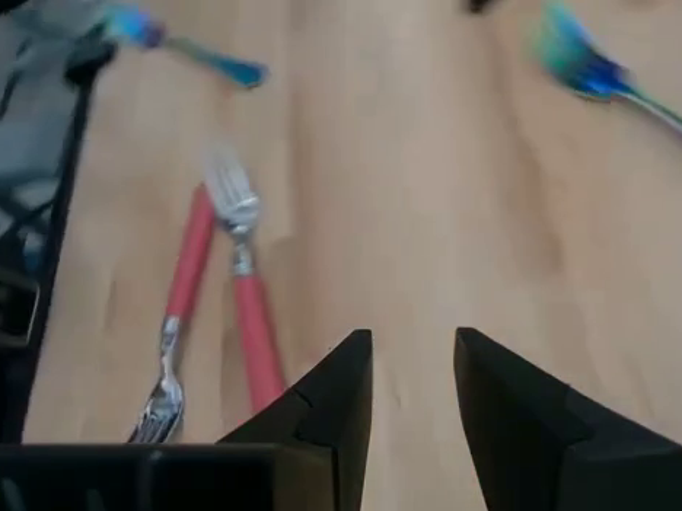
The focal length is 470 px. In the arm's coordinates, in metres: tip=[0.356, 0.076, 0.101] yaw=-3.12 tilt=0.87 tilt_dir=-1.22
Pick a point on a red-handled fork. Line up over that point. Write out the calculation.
Red-handled fork: at (236, 203)
Where the gripper would land: (490, 413)
Gap right in the picture ≈ -0.139 m
Gap up in the picture ≈ 0.131 m
Picture right, in the arm's axes = (cos(yaw), sin(yaw)) = (cos(-3.12), sin(-3.12)) = (-1.000, -0.022)
Picture up, in the arm's axes = (-sin(yaw), cos(yaw)) = (0.022, -1.000)
Move = gap right × picture right + gap up × picture up = -0.139 × (-1.000, -0.022) + 0.131 × (0.022, -1.000) = (0.142, -0.128) m
Goal = tip + move = (0.356, 0.076) + (0.142, -0.128) = (0.498, -0.052) m
Length of the move = √(0.142² + (-0.128)²) = 0.191 m
Lined up already (within 0.02 m)? 0.191 ≥ 0.02, so no
